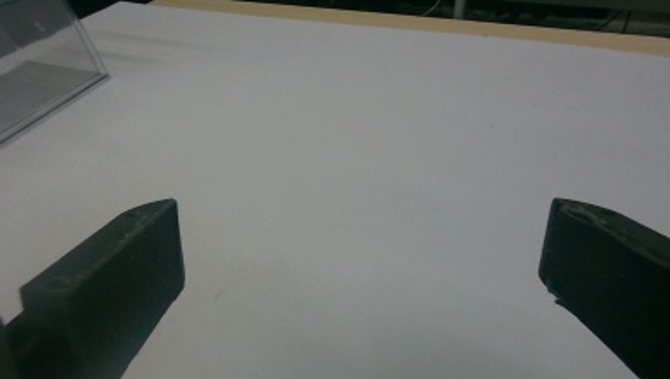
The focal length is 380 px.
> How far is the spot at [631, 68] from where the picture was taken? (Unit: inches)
14.1 in
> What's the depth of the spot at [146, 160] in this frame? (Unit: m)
0.316 m
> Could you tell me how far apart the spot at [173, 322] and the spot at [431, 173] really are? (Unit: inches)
7.7 in
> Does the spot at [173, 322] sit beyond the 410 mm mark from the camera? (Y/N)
N
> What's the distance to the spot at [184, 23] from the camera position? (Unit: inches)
21.0 in
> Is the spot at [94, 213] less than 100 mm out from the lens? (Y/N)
N
